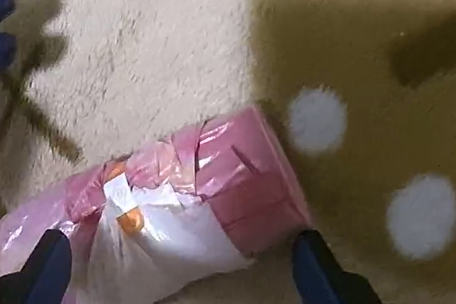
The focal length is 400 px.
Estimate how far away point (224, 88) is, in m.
0.136
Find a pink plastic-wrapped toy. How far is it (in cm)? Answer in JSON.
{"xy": [174, 213], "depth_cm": 11.1}
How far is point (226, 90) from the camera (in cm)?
13.6
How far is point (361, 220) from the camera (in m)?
0.116
